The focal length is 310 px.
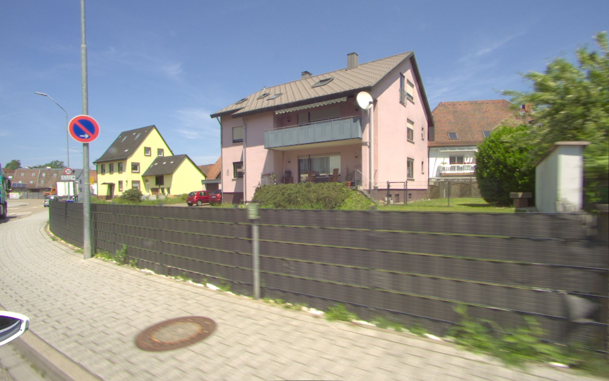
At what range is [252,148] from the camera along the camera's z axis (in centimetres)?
2306

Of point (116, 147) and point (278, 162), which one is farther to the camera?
point (116, 147)

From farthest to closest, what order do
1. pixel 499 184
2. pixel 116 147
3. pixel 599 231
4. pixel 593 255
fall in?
pixel 116 147 → pixel 499 184 → pixel 599 231 → pixel 593 255

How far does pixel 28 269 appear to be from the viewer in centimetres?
610

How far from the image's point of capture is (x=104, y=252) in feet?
23.4

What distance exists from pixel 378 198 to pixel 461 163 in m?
24.8

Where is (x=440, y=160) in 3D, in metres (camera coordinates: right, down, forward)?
(17.08, -4.33, 39.34)

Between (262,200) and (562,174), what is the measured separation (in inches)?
602

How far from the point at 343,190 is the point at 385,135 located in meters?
5.26

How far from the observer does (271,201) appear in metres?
18.2

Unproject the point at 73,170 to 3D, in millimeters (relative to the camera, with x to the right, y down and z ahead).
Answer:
(-19766, -2105, 26639)

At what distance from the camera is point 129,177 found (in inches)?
1963

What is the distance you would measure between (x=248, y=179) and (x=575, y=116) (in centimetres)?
1952

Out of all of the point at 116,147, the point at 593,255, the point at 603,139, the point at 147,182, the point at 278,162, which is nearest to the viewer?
the point at 593,255

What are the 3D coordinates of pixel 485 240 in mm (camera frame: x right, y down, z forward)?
(1595, 376, 2748)

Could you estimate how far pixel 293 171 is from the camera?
22.3 meters

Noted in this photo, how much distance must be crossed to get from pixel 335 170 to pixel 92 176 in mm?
60807

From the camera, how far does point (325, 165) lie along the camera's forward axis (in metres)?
21.3

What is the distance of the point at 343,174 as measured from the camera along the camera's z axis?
789 inches

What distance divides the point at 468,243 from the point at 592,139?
5.00 meters

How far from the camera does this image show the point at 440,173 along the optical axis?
3934 cm

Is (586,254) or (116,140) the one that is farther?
(116,140)

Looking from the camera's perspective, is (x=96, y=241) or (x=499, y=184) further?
(x=499, y=184)
